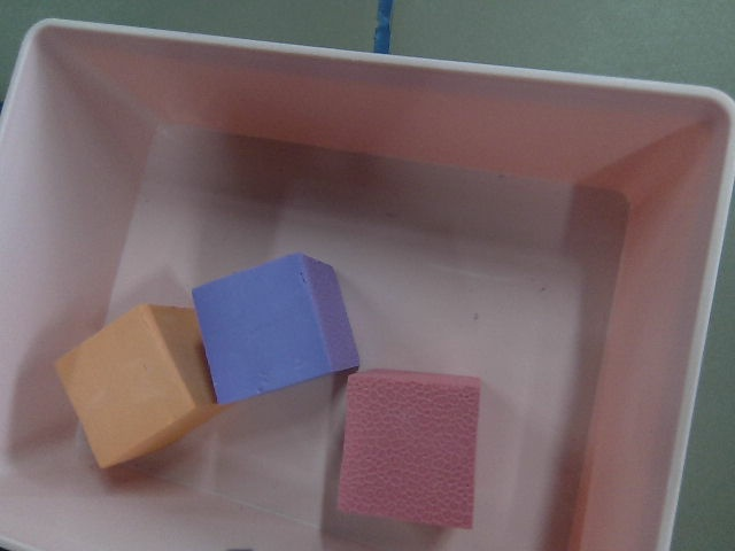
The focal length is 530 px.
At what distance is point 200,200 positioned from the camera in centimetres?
33.3

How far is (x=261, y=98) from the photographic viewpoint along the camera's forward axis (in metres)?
0.281

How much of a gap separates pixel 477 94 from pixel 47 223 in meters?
0.233

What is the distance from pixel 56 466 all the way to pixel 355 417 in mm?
191

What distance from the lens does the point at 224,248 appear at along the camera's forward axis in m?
0.325

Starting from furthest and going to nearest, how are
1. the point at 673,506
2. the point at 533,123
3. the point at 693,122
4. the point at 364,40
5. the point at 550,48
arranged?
the point at 364,40, the point at 550,48, the point at 533,123, the point at 693,122, the point at 673,506

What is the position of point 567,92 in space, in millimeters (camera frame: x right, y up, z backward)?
(81, 73, -214)

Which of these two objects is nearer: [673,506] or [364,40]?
[673,506]

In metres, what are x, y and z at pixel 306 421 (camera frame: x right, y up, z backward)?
(-0.035, -0.084, -0.300)

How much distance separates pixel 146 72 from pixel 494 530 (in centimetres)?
30.5

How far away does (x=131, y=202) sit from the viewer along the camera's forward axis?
1.112 ft

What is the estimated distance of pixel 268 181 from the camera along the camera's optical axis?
0.325 meters

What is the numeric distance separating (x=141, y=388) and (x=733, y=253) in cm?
30.7

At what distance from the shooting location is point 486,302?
291 mm

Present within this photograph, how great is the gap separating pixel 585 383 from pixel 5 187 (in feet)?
1.015

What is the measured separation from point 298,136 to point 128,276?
0.458ft

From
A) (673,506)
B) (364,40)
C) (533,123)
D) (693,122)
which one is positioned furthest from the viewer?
(364,40)

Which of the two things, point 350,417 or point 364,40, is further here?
point 364,40

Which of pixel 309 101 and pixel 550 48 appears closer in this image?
pixel 309 101

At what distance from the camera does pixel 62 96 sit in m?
0.281

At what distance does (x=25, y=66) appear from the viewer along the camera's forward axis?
259 mm

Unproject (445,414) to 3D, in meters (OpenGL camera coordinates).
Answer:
(0.033, -0.060, -0.225)

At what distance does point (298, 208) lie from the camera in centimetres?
31.9
